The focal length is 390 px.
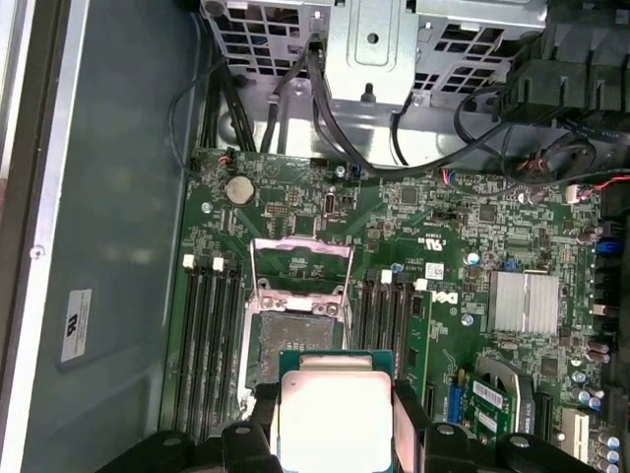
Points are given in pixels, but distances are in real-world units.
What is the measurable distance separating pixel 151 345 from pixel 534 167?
0.293 meters

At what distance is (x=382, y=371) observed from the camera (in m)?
0.150

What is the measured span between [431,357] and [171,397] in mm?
185

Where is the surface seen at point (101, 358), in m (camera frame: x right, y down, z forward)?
(-0.105, 0.059, 0.193)

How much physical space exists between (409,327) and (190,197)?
182mm

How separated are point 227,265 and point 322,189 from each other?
0.284 feet

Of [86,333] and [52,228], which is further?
[86,333]

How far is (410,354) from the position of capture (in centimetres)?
26.2

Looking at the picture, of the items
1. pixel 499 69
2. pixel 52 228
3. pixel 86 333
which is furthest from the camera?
pixel 499 69

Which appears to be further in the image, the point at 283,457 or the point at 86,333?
the point at 86,333

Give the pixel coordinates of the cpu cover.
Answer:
[300, 264]

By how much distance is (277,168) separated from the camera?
287 mm

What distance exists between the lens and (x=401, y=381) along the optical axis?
151 millimetres

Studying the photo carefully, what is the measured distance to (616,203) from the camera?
272 millimetres

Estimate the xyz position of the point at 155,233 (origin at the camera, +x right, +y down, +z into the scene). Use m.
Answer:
(-0.098, -0.005, 0.243)

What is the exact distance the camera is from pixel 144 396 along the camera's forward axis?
25.5 cm

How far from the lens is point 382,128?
304mm

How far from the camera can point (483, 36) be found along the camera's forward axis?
0.743 ft
